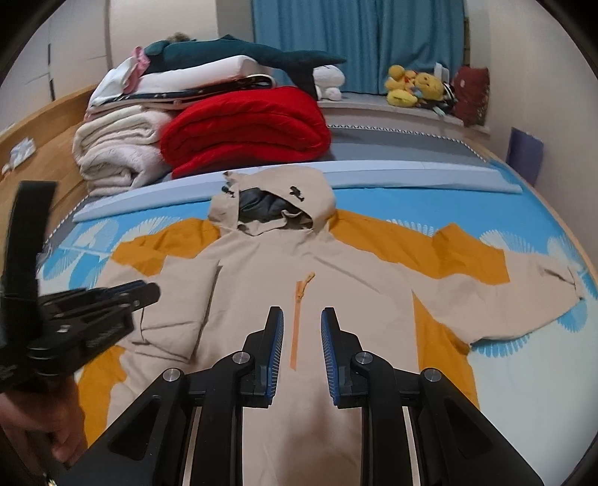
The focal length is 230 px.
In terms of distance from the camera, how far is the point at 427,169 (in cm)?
61.8

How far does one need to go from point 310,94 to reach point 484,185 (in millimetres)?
698

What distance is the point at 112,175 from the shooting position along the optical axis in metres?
0.67

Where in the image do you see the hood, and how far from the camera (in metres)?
(272, 194), 0.462 metres

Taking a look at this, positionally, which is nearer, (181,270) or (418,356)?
(418,356)

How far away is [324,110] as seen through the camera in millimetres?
959

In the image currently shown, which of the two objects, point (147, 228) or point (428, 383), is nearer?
point (428, 383)

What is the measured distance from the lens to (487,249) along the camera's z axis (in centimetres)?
35.5

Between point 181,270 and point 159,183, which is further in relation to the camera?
point 159,183

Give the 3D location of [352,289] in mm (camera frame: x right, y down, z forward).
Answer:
(79, 54, 337)

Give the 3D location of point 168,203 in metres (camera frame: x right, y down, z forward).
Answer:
(-0.382, -0.145, 0.584)

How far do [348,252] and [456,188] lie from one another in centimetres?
46.6

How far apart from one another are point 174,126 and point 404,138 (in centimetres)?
94.9

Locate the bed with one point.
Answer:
(523, 359)

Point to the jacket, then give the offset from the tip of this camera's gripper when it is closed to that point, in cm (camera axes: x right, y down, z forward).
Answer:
[299,269], offset (-0.2, -1.1, 24.2)

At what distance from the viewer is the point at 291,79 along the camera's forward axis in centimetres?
68.1

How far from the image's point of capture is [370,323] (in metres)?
0.29

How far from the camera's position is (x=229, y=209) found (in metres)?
0.42

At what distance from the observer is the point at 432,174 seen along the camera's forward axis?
1.946 feet

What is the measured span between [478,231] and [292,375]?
19.69 inches
